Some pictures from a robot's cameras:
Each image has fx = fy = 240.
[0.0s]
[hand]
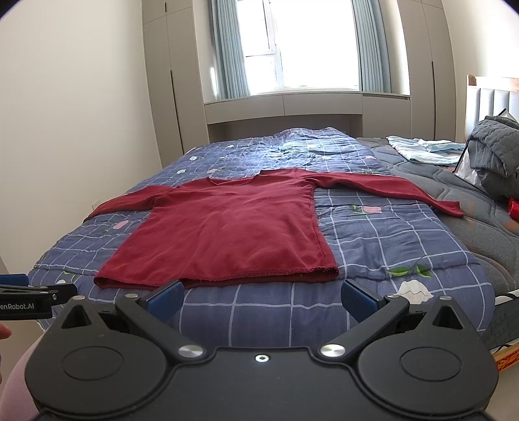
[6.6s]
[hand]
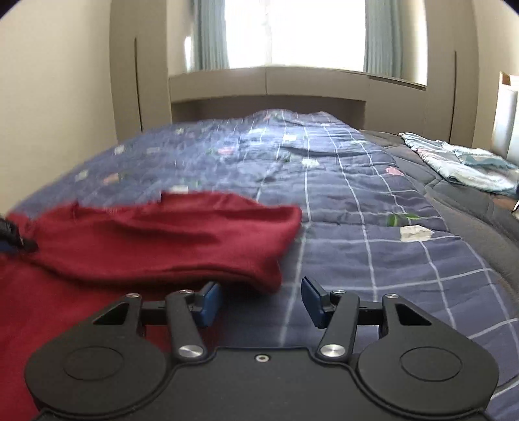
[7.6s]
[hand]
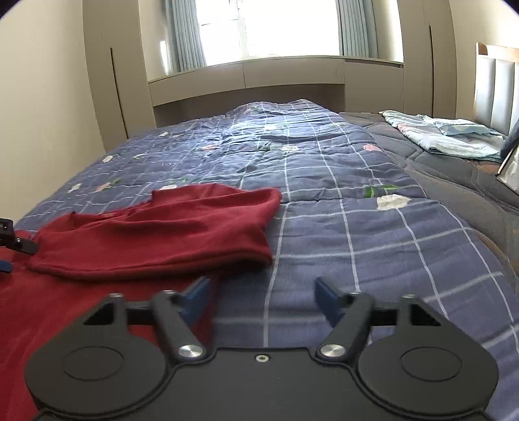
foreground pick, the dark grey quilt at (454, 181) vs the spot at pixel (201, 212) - the spot at pixel (201, 212)
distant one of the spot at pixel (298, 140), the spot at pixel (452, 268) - the spot at pixel (298, 140)
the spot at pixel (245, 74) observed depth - 145 cm
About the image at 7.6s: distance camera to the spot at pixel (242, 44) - 180 cm
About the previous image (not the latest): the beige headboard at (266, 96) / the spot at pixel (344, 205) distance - 161 cm
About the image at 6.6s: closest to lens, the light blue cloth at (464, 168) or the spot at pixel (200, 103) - the light blue cloth at (464, 168)
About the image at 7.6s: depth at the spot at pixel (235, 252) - 18 cm
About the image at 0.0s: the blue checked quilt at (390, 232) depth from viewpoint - 40 cm
